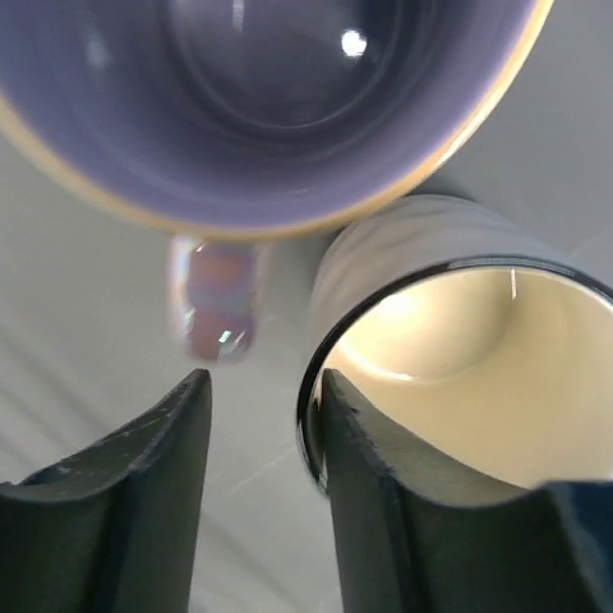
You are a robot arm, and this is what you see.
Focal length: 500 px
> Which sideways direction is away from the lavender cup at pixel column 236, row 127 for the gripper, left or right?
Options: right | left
right
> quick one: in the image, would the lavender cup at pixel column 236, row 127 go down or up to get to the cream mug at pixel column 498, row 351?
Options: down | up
down
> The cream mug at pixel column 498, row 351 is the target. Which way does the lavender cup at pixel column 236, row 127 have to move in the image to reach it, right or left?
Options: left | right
right
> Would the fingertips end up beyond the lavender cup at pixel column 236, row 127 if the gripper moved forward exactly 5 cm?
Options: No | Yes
No
